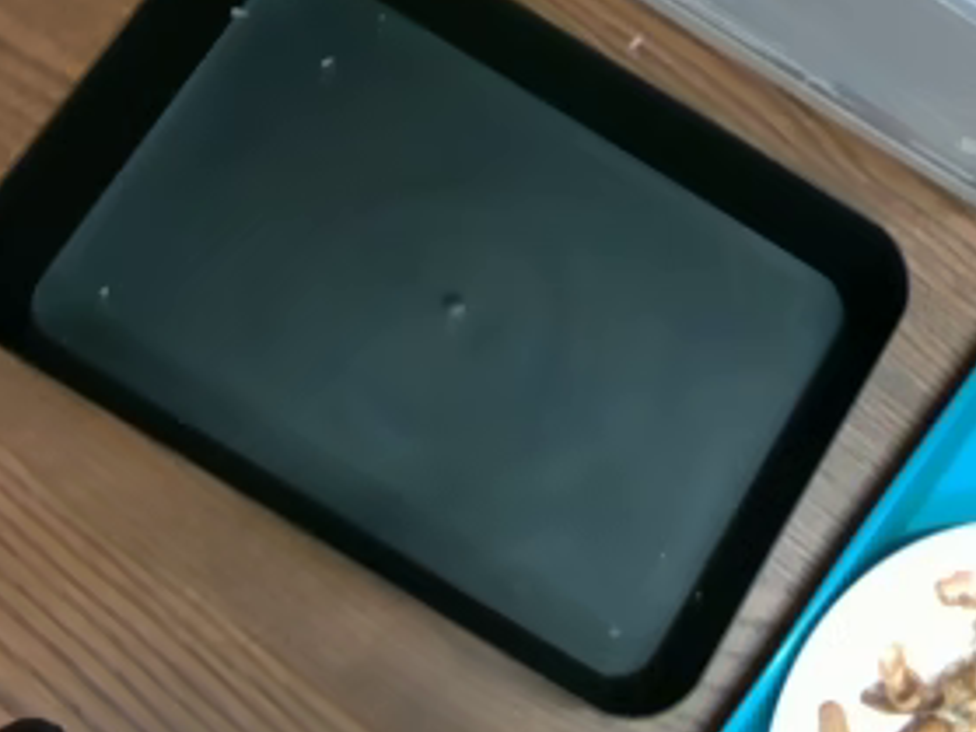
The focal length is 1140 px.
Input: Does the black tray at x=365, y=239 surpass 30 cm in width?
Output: No.
